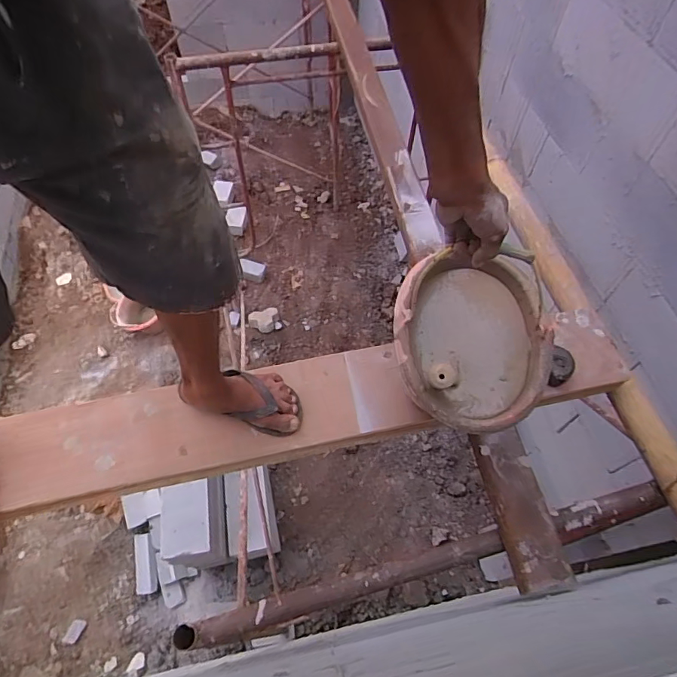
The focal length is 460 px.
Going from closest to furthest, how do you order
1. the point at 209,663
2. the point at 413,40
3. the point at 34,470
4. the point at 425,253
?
1. the point at 413,40
2. the point at 34,470
3. the point at 425,253
4. the point at 209,663

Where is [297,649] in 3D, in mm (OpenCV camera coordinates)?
(-178, 1351, 2017)

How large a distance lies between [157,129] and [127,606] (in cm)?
240.7

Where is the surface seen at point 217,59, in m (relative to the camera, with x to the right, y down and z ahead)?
(-0.433, -0.996, 1.661)

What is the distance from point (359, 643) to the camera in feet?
6.76

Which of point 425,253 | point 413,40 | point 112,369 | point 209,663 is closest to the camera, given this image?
point 413,40

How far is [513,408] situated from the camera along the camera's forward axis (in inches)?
27.74

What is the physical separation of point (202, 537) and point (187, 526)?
79mm

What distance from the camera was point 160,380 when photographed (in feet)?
7.97

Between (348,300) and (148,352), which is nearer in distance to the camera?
(148,352)

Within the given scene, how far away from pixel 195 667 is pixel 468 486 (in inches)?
59.22

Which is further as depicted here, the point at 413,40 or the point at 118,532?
the point at 118,532

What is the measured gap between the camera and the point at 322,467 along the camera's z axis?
2.42 meters

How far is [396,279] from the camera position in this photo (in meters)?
2.90

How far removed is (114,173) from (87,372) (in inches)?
96.29

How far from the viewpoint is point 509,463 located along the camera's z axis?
89.2cm

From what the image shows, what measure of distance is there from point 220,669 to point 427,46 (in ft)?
7.87

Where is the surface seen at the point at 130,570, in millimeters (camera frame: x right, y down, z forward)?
(-1007, 1120, 2243)

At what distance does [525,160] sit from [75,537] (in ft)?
8.42

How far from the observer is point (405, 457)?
8.174 ft

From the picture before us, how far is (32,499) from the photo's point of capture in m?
0.82

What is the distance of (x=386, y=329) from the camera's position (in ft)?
8.78
